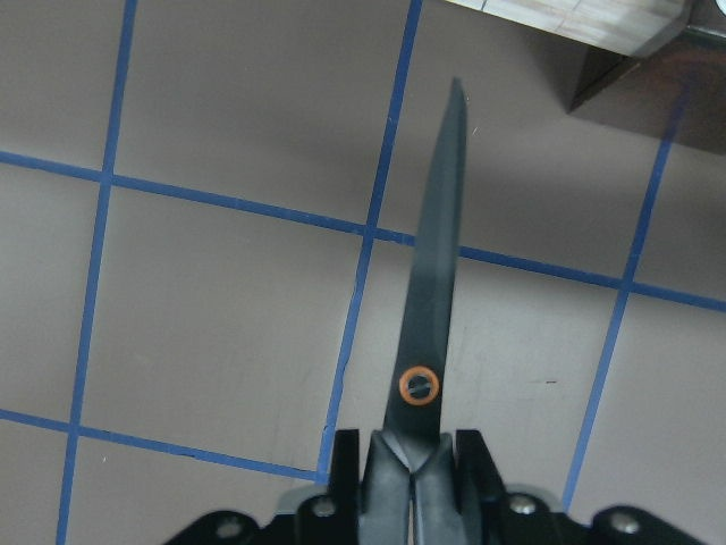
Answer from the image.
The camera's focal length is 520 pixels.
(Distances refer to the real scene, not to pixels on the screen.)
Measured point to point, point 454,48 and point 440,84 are 3cm apart.
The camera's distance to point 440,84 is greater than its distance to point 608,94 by 6cm.
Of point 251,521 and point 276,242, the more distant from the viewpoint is point 276,242.
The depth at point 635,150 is 46cm.
